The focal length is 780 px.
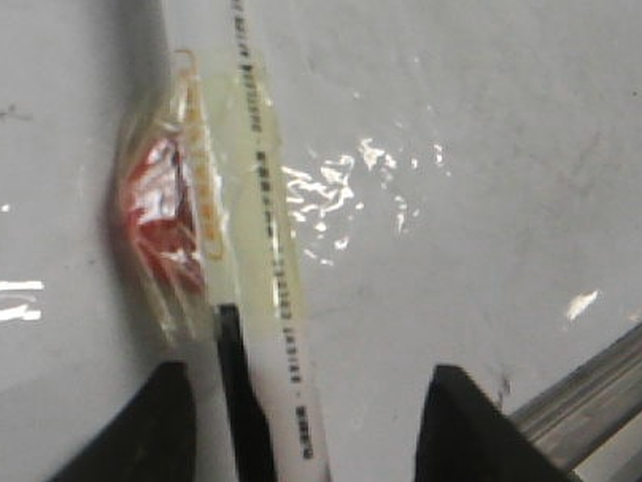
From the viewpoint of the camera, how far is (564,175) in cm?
23.0

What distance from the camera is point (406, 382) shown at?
0.183 meters

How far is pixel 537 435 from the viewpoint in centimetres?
20.4

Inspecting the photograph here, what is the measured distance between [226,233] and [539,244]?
4.93 inches

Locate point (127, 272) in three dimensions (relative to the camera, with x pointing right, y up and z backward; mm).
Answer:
(-34, -6, -140)

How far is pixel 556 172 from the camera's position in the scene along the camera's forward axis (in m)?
0.227

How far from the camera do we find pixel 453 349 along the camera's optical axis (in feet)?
0.634

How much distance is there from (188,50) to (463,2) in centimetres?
10.7

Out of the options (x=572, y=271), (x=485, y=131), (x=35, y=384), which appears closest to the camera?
(x=35, y=384)

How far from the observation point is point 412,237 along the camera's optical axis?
187 millimetres

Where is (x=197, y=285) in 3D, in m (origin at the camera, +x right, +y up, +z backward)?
(-0.021, -0.008, -0.135)

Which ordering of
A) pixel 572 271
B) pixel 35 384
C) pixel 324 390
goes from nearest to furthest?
pixel 35 384
pixel 324 390
pixel 572 271

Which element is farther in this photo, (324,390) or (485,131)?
(485,131)

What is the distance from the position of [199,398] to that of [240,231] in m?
0.043

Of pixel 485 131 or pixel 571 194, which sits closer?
pixel 485 131

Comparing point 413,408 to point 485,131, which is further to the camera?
point 485,131

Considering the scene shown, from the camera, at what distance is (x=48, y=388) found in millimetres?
130

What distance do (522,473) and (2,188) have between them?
0.090 meters

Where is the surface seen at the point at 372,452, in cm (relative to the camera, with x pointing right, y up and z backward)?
(1.1, -4.6, -17.4)

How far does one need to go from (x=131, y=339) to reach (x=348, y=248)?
5.5 centimetres

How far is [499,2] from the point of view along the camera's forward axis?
21.5 centimetres

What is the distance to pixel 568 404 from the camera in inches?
8.48

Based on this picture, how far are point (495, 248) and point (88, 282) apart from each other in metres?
0.111
